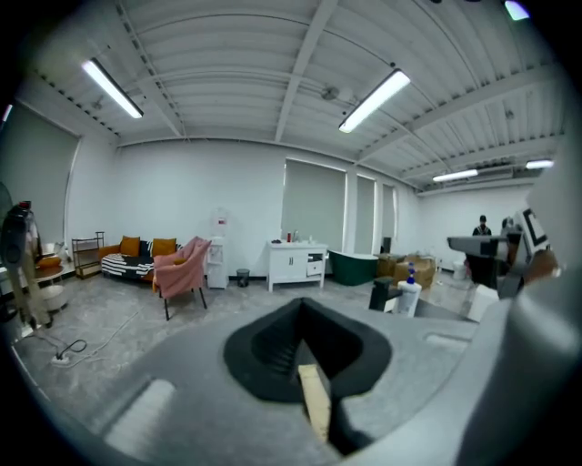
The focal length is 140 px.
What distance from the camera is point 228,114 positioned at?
165.4 centimetres

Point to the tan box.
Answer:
[316, 400]

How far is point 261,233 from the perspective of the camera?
8.041 feet

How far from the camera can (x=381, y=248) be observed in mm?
3254

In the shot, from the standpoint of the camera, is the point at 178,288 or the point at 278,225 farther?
the point at 278,225

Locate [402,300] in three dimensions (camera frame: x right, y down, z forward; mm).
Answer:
(398, 266, 413)

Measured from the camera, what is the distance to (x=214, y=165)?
2.144 metres

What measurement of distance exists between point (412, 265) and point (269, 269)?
2.634 m

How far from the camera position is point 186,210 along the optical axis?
203.1 cm

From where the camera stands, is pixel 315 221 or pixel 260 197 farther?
pixel 315 221

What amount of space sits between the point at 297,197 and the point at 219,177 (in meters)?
1.526

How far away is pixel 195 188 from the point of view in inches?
81.14

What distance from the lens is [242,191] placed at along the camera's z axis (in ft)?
7.630

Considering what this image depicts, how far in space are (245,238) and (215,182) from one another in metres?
1.158

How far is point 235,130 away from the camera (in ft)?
6.664

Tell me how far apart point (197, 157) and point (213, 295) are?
2387 millimetres

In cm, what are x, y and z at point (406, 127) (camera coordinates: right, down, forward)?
(171.5, -161.1, 149.6)

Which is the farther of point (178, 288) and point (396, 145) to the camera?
point (396, 145)
